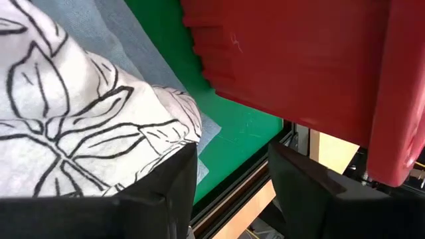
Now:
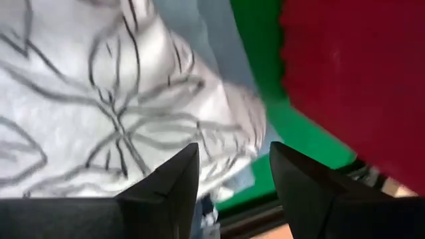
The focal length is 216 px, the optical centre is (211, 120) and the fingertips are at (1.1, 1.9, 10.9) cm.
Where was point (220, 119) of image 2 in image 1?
[157, 118]
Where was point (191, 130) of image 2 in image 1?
[134, 135]
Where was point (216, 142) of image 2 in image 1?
[161, 139]
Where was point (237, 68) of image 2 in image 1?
[159, 72]
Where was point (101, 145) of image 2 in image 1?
[46, 174]
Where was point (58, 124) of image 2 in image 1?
out of view
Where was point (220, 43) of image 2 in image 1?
[136, 52]
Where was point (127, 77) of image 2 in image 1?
[56, 101]
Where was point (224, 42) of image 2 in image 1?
[138, 52]
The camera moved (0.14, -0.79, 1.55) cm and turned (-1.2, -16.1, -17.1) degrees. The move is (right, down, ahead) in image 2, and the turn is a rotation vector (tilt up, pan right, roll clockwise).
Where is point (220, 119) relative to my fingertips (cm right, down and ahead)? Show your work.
Match in image 1: (157, 118)
Lens distortion: small
With the camera's turn undone = (157, 118) rotated by (1.2, 16.1, 17.1) degrees = (221, 107)
Shift in y = 107 - 119 = -12 px
Pixels from centre = 107 - 120 = -13 px
Depth = (focal length * move down - pixels from centre * move ahead) / shift = (216 * (-0.79) - (-13) * 1.55) / (-12) = (-170.64 - (-20.15)) / (-12) = -150.49 / (-12) = 12.5 cm
Right of the camera = (x - centre x) * depth / focal length = (220 - 211) * 12.5 / 216 = 0.5 cm
Down from the camera = (y - centre y) * depth / focal length = (119 - 120) * 12.5 / 216 = -0.1 cm
Offset = (right, down, depth) - fingertips = (0.5, -0.1, 12.5) - (1.1, 1.9, 10.9) = (-0.6, -2.0, 1.6) cm
Between the fingers? no
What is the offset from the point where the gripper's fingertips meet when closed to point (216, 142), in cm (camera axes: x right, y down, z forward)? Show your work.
Match in image 1: (161, 139)
Lens distortion: small
With the camera's turn undone = (161, 139) rotated by (1.2, 16.1, 17.1) degrees = (219, 128)
Shift in y = 128 - 142 = -14 px
Pixels from centre = 128 - 120 = 8 px
Depth = (focal length * move down - pixels from centre * move ahead) / shift = (216 * (-0.79) - 8 * 1.55) / (-14) = (-170.64 - 12.4) / (-14) = -183.04 / (-14) = 13.1 cm
Right of the camera = (x - centre x) * depth / focal length = (216 - 211) * 13.1 / 216 = 0.3 cm
Down from the camera = (y - centre y) * depth / focal length = (142 - 120) * 13.1 / 216 = 1.3 cm
Offset = (right, down, depth) - fingertips = (0.3, 1.3, 13.1) - (1.1, 1.9, 10.9) = (-0.8, -0.6, 2.2) cm
Between the fingers? no
